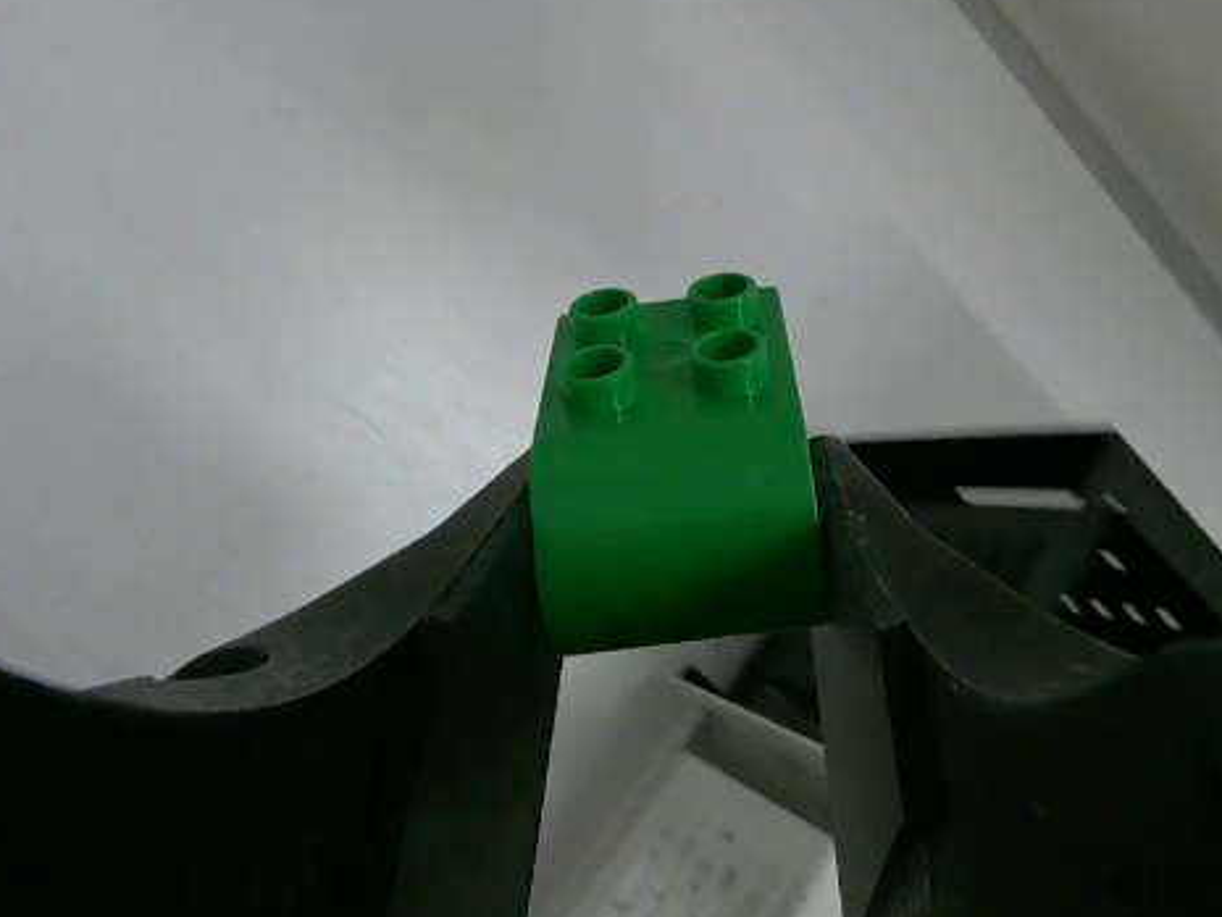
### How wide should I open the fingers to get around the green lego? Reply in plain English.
My estimate is 32 millimeters.

